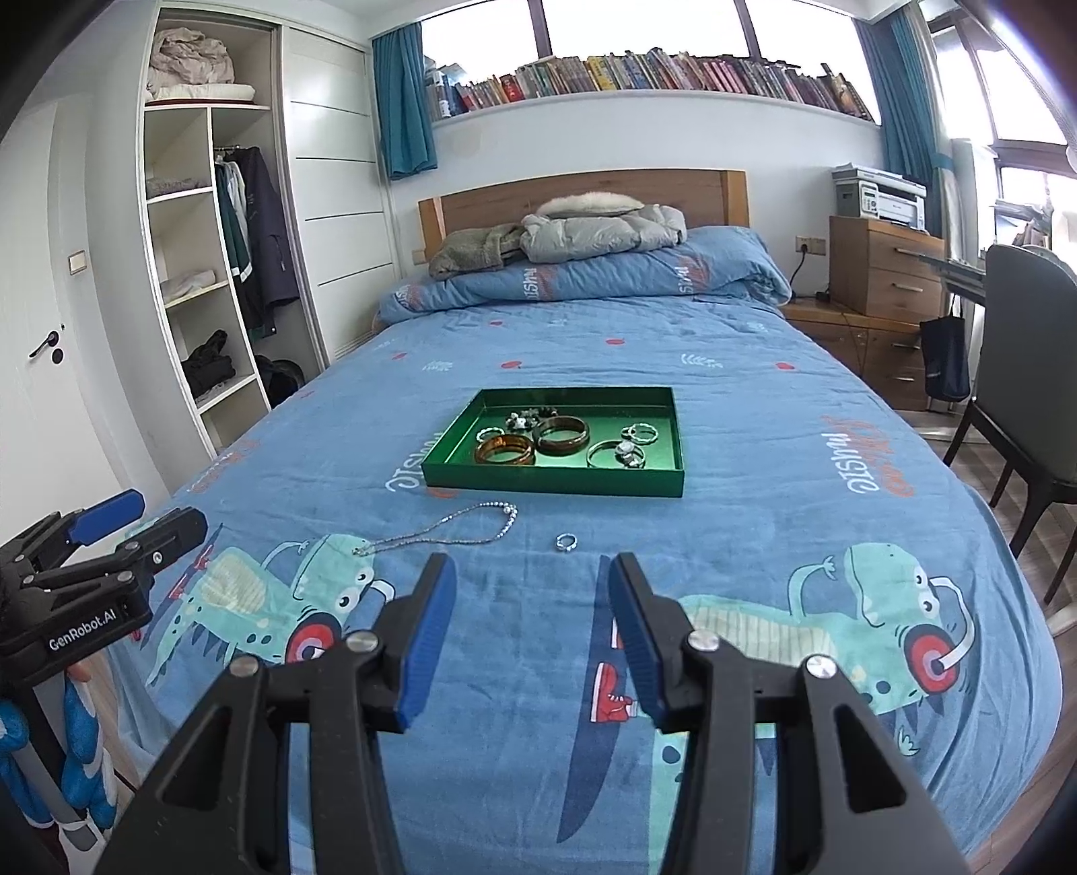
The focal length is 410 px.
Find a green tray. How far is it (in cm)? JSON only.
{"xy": [607, 408], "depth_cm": 60.8}
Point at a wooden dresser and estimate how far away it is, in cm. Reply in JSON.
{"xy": [880, 351], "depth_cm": 126.8}
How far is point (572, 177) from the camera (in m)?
1.56
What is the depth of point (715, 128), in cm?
130.4
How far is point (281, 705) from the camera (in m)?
0.06
